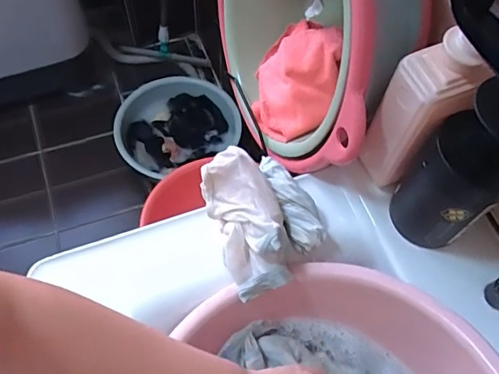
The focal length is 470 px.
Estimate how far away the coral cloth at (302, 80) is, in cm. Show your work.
Endpoints: (309, 21), (281, 141)
Physical span ≈ 16.8 cm
Span in pixels = sqrt((309 - 281)^2 + (141 - 21)^2) = 123 px
Distance from the camera = focal length * physical span / span in pixels = 470 * 16.8 / 123 = 64.2 cm
